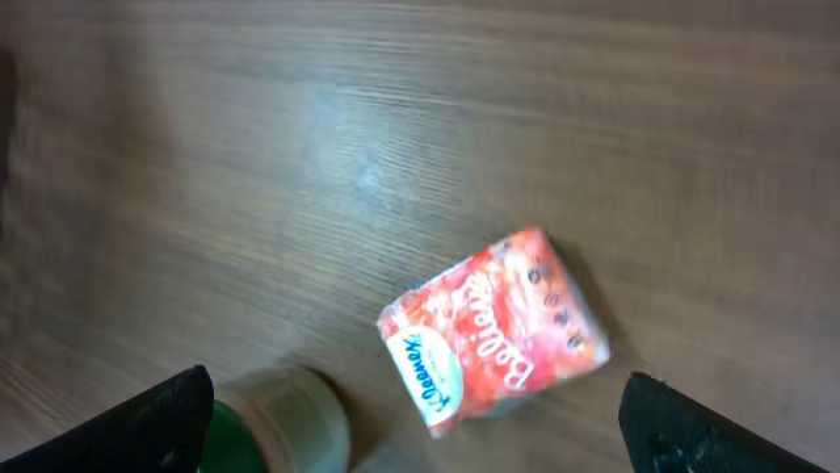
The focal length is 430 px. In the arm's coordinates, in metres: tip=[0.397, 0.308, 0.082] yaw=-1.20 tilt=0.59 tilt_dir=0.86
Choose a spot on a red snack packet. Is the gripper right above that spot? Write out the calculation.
Red snack packet: at (494, 327)
Where the gripper would land: (468, 346)
Offset right in the image ~ 0.009 m
Offset up in the image ~ 0.007 m
Image right, in the arm's axes = (cos(yaw), sin(yaw)) = (cos(-1.20), sin(-1.20)) = (0.362, -0.932)
Image up, in the arm's axes = (-sin(yaw), cos(yaw)) = (0.932, 0.362)
Move = offset right * image right + offset up * image up = 0.009 * (0.362, -0.932) + 0.007 * (0.932, 0.362) = (0.010, -0.006) m
Goal = tip + move = (0.397, 0.308) + (0.010, -0.006) = (0.407, 0.302) m
Distance to move = sqrt(0.010**2 + (-0.006)**2) = 0.012 m
Lined up (within 0.02 m)? 0.012 < 0.02, so yes
